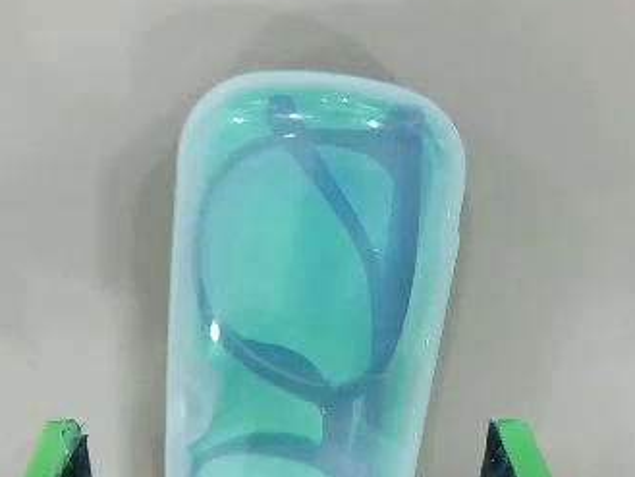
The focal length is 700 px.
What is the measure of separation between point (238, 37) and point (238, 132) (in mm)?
24

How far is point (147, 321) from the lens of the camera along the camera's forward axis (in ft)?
0.58

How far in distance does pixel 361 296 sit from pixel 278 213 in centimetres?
2.7

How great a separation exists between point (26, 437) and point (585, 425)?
16.2 centimetres

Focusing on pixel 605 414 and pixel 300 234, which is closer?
pixel 300 234

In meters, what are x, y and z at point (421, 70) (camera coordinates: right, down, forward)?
(0.025, -0.040, 0.162)

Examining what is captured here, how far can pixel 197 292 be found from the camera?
0.16 metres

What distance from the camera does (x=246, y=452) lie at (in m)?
0.17

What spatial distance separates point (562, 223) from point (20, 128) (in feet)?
0.46

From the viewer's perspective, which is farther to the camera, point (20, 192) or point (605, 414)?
point (605, 414)

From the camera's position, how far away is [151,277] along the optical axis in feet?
0.57

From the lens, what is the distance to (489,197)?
0.17m

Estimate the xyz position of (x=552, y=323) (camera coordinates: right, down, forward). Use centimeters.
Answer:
(6.3, 2.3, 17.9)

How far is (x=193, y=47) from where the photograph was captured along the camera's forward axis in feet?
0.52

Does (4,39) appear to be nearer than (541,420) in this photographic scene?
Yes

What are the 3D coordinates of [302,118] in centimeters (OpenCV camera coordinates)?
(-0.3, -2.7, 15.3)

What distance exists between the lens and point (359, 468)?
0.569ft

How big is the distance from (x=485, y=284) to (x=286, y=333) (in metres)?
0.05

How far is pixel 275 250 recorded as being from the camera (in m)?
0.16

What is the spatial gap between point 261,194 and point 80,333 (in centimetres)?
6.4

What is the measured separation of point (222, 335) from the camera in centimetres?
16.4
